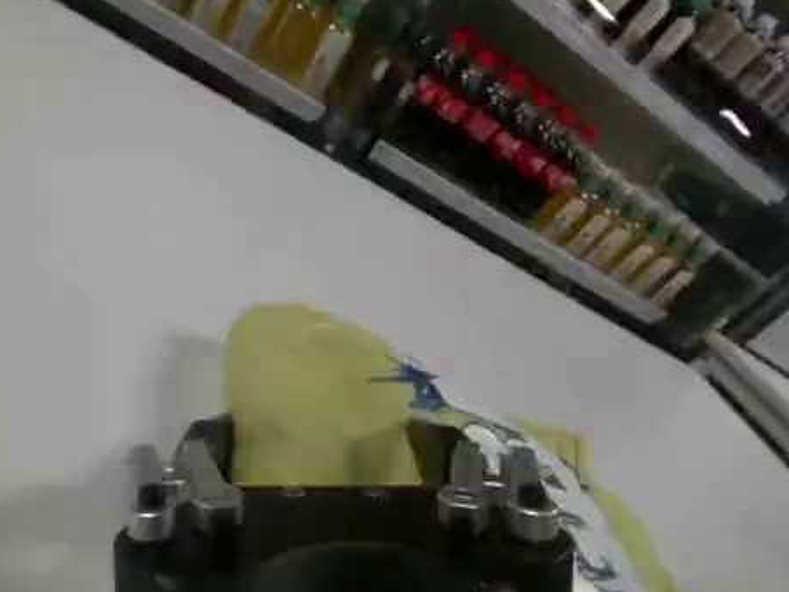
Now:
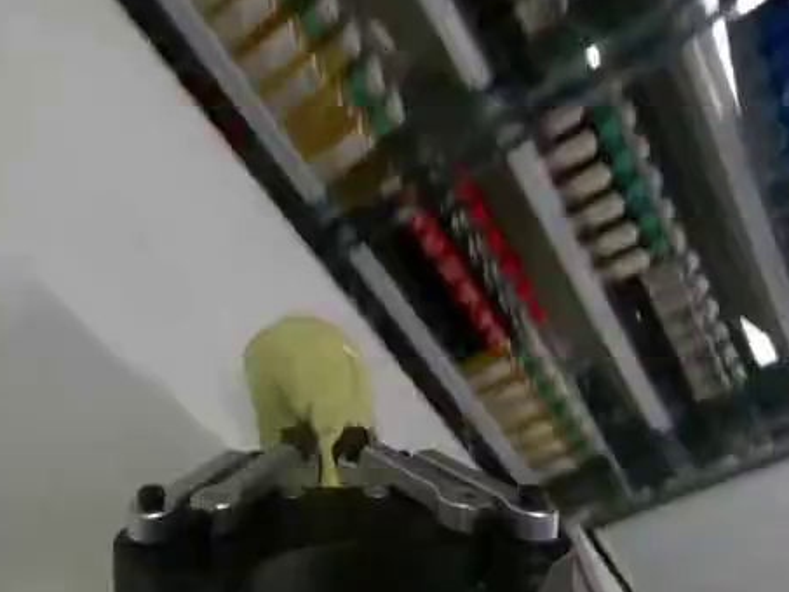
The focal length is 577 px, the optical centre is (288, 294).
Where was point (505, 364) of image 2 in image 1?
[578, 202]
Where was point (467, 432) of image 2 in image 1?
[562, 282]
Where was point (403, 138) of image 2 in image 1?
[380, 18]
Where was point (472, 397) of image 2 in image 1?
[553, 247]
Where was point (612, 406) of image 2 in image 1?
[716, 203]
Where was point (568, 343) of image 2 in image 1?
[640, 156]
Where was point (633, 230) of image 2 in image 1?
[662, 2]
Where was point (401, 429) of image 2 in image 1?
[472, 285]
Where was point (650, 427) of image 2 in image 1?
[766, 206]
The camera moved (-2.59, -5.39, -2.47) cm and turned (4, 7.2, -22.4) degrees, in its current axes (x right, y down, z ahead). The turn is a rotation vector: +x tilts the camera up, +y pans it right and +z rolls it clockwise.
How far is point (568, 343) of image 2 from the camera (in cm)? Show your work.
Same point in image 1: (640, 156)
Lens distortion: small
Without the rotation = (640, 156) rotated by (-4, -7.2, 22.4) degrees = (563, 325)
Shift in y = 325 - 343 = -18 px
Pixels from centre = 325 - 294 = 31 px
Depth = (focal length × move down - pixels from centre × move ahead) / shift = (577 × (-5.39) - 31 × (-2.47)) / (-18) = (-3110.03 - (-76.57)) / (-18) = -3033.46 / (-18) = 168.5 cm
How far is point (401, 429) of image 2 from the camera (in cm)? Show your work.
Same point in image 1: (472, 285)
Lens distortion: small
Without the rotation = (472, 285) rotated by (-4, -7.2, 22.4) degrees = (380, 379)
Shift in y = 379 - 429 = -50 px
Pixels from centre = 379 - 294 = 85 px
Depth = (focal length × move down - pixels from centre × move ahead) / shift = (577 × (-5.39) - 85 × (-2.47)) / (-50) = (-3110.03 - (-209.95)) / (-50) = -2900.08 / (-50) = 58.0 cm
